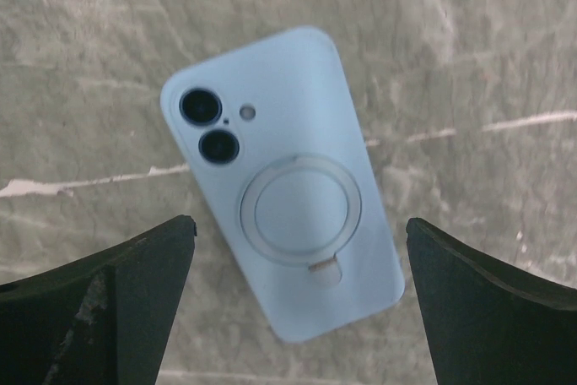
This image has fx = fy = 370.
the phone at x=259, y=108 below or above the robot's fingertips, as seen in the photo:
above
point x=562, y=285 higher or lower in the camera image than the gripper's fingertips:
lower
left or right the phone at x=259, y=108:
left
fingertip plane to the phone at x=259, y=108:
37 millimeters
